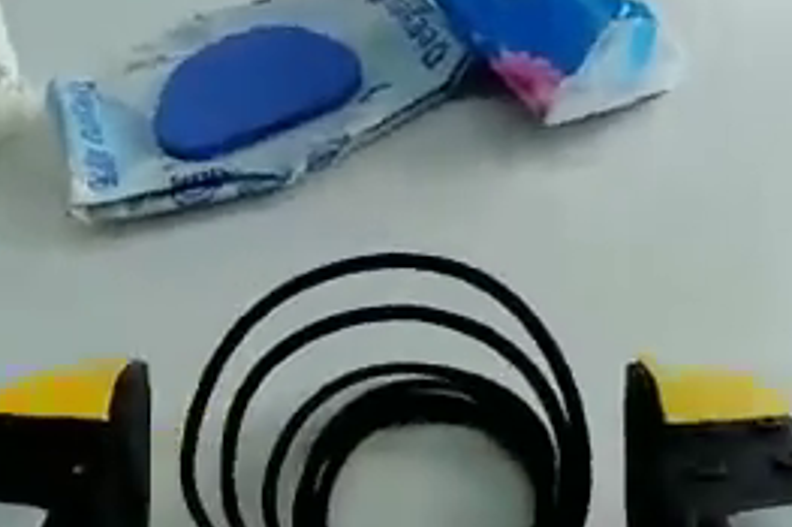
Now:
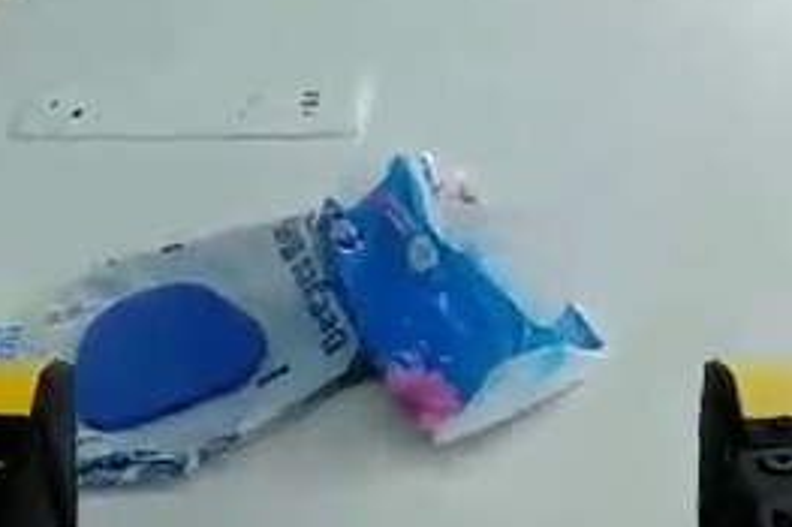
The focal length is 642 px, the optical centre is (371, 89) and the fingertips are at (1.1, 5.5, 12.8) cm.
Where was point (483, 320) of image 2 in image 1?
[579, 10]
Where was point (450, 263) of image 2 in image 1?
out of view
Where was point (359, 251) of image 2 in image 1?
out of view
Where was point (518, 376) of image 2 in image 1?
[617, 50]
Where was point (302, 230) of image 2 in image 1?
out of view
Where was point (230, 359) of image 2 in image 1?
[328, 81]
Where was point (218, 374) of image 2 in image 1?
[317, 94]
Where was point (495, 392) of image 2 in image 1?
[599, 66]
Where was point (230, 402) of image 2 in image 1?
[331, 118]
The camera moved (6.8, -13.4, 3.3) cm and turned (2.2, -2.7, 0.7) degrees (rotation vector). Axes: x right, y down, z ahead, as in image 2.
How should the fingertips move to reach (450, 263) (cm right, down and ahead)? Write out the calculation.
Same point in image 1: out of view, so can't triangulate
Depth ≈ 29.2 cm
Right of the camera ≈ 3.7 cm
Down from the camera ≈ 8.2 cm
From the fingertips = (right, down, depth) − fingertips = (3.7, 8.2, 29.2) − (1.1, 5.5, 12.8) = (2.6, 2.7, 16.4) cm
Would the fingertips close on that exact spot? no
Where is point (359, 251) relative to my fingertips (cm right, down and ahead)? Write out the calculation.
Same point in image 1: out of view, so can't triangulate
Depth ≈ 31.9 cm
Right of the camera ≈ -0.6 cm
Down from the camera ≈ 8.3 cm
From the fingertips = (right, down, depth) − fingertips = (-0.6, 8.3, 31.9) − (1.1, 5.5, 12.8) = (-1.7, 2.8, 19.1) cm
Would the fingertips close on that exact spot? no
